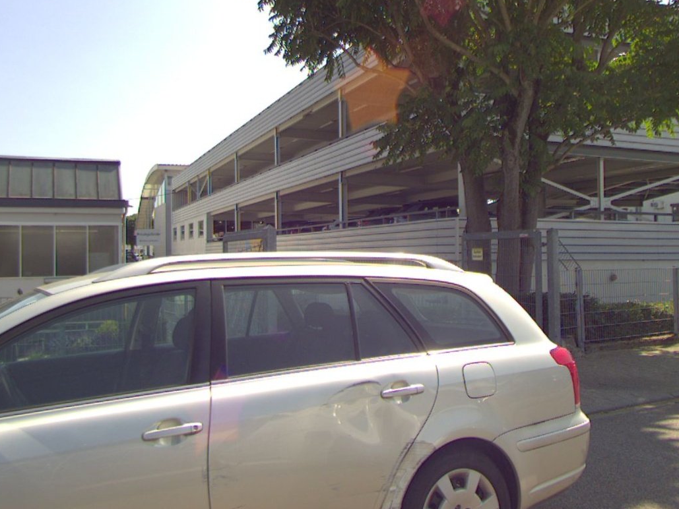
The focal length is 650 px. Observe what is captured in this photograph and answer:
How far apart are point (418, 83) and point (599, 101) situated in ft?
11.8

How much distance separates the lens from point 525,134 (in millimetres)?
11537

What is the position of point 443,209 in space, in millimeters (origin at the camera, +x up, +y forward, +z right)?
(1160, 17302, 2770)

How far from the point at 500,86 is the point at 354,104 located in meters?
17.3

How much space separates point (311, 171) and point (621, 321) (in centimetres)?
1728

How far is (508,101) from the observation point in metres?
11.7

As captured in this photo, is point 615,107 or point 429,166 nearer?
point 615,107

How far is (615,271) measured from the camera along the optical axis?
19100 millimetres

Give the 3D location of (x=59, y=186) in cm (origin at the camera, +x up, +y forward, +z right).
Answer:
(265, 2616, -1146)

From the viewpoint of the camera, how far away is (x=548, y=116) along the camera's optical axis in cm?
1154

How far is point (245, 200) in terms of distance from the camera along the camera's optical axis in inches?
1552

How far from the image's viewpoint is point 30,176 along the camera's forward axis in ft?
85.1

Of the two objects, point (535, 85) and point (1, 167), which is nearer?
point (535, 85)

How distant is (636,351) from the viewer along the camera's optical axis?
9025 millimetres

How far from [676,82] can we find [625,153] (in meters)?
9.17

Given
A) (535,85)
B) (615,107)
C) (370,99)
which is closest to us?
(615,107)

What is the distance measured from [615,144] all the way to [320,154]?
11.0 m

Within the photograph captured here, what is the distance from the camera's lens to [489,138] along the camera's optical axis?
1166 cm

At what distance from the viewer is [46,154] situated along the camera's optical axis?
26.8 metres

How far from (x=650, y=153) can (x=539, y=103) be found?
33.0 ft

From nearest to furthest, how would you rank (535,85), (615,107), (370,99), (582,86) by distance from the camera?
(582,86) → (615,107) → (535,85) → (370,99)

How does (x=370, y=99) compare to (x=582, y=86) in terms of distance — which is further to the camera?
(x=370, y=99)

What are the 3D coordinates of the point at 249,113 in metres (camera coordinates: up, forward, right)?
(7.38, 35.05, -4.90)
